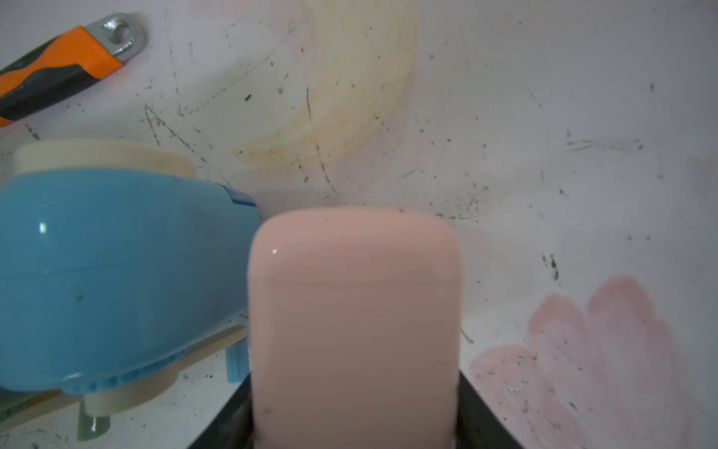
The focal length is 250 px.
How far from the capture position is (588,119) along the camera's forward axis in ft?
0.453

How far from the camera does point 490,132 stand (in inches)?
5.59

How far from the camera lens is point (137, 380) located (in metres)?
0.080

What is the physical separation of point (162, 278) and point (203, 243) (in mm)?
18

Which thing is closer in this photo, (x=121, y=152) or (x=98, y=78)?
(x=121, y=152)

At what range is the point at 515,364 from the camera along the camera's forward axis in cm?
13.6

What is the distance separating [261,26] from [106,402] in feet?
0.598

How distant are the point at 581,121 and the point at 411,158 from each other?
3.71 inches

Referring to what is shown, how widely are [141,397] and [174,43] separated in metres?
0.181

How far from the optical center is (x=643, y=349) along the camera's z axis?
0.132 metres

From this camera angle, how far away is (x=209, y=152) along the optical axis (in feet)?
0.505

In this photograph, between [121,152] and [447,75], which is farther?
[447,75]

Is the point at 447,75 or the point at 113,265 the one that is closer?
the point at 113,265

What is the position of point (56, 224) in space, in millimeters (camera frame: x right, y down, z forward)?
(-81, 2, 68)

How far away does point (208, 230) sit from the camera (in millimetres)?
97

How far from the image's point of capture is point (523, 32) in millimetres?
143

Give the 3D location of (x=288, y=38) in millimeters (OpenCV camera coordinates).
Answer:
(-40, -102, 153)
